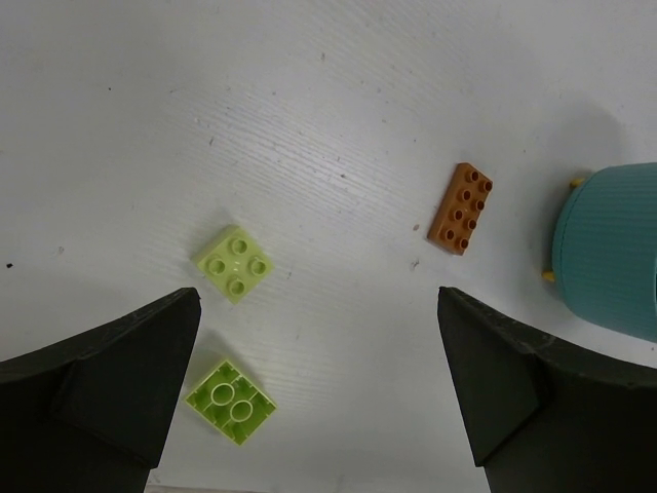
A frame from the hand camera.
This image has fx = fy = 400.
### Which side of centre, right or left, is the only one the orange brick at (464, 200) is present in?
right

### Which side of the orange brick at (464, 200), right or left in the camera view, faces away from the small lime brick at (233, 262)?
right

